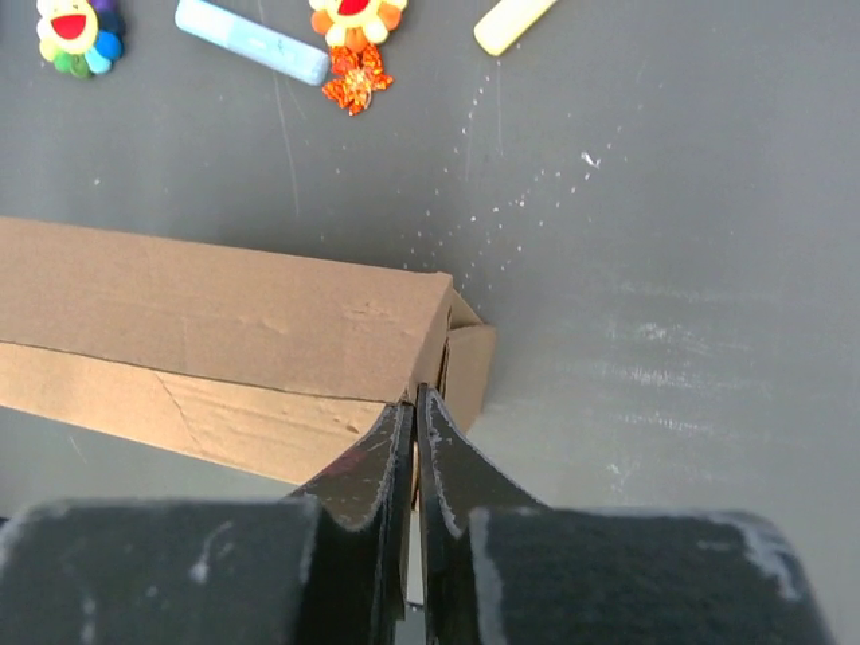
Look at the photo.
If a scanner swept across the photo starting from its left edge, which would it reach first, the plush flower at (351, 23) or the blue marker at (202, 19)?
The blue marker
A bar sliding in from the right side of the image would reach which one last, the blue marker at (202, 19) or the plush flower at (351, 23)?
The blue marker
Which half of a mirrored copy of this photo contains the part of the cardboard at (255, 362), right or left?
Right
